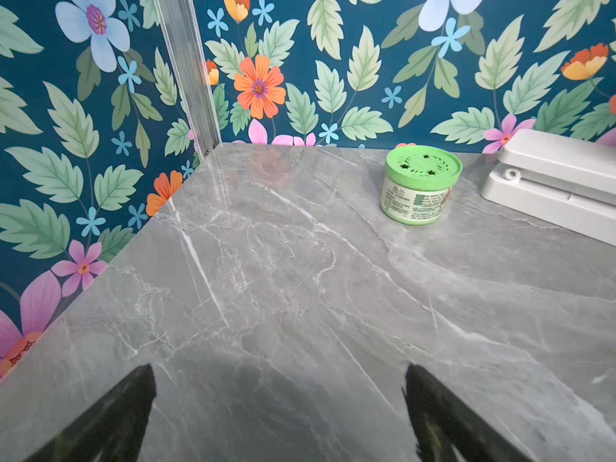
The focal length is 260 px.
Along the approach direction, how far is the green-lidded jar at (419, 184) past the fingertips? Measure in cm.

17.6 cm.

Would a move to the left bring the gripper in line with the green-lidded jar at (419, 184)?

Nope.

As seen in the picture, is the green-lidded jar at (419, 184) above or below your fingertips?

Above.

